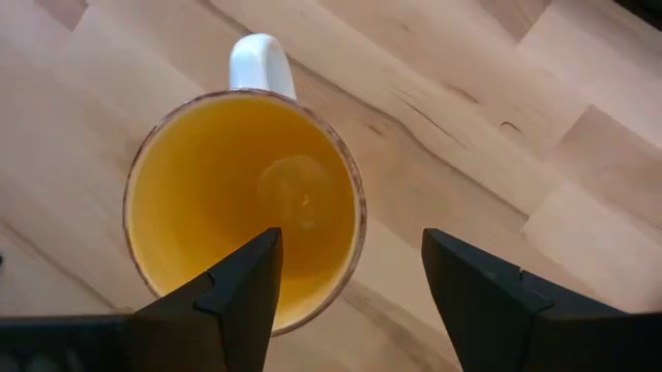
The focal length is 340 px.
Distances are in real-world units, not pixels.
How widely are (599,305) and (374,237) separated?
0.509 ft

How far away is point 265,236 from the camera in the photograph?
0.321ft

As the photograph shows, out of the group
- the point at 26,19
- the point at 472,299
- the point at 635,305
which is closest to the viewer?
the point at 472,299

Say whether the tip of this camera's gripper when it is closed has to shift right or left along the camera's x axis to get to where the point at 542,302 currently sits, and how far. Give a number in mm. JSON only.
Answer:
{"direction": "right", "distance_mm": 29}

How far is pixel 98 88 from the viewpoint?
0.770 feet

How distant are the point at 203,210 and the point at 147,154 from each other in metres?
0.035

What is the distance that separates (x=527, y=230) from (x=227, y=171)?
7.04 inches

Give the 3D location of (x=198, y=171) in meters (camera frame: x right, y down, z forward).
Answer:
(-0.053, -0.006, 0.135)

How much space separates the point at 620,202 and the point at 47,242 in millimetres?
382

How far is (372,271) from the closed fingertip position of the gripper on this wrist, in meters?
0.114

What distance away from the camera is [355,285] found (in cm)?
21.7

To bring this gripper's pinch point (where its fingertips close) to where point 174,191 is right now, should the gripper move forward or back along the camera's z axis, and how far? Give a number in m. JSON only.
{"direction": "forward", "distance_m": 0.019}

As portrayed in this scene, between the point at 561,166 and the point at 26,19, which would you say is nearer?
the point at 561,166

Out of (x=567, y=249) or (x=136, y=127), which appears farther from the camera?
(x=136, y=127)

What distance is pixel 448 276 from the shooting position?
8.9 cm

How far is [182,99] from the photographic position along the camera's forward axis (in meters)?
0.228

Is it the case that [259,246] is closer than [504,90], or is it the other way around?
[259,246]

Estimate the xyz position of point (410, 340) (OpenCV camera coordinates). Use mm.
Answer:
(52, 99, 214)

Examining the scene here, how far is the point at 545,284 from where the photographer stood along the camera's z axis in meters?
0.068

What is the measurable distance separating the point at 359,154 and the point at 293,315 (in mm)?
123

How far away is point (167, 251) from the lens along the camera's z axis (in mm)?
124

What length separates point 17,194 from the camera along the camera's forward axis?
0.244 m

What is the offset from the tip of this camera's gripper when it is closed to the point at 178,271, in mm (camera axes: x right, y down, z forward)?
(-66, 13, 14)

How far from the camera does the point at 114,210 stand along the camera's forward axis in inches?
9.24

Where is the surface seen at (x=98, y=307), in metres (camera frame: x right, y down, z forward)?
(-0.164, 0.086, 0.237)

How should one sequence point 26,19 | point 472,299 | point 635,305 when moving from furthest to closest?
point 26,19
point 635,305
point 472,299
